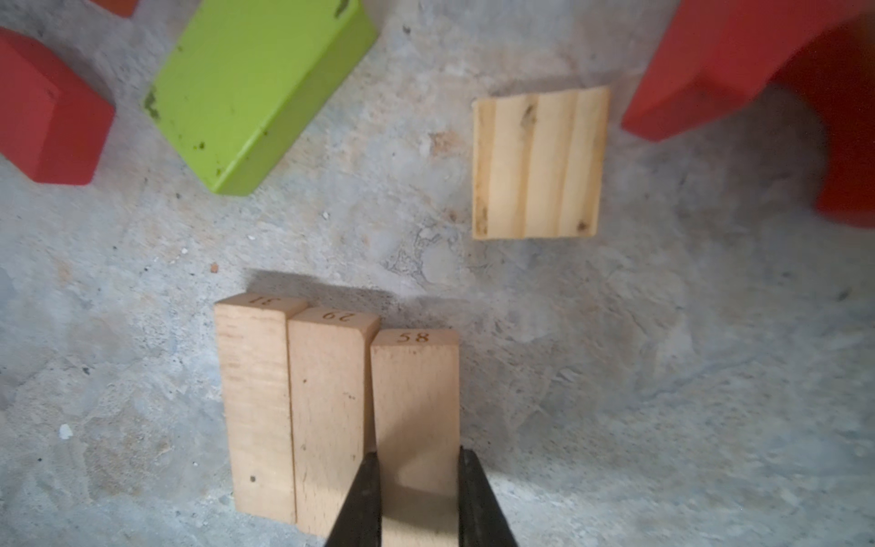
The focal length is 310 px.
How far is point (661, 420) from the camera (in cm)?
9.4
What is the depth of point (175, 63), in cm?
8.0
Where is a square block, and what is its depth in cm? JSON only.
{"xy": [540, 160], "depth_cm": 7.1}
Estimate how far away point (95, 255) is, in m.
0.116
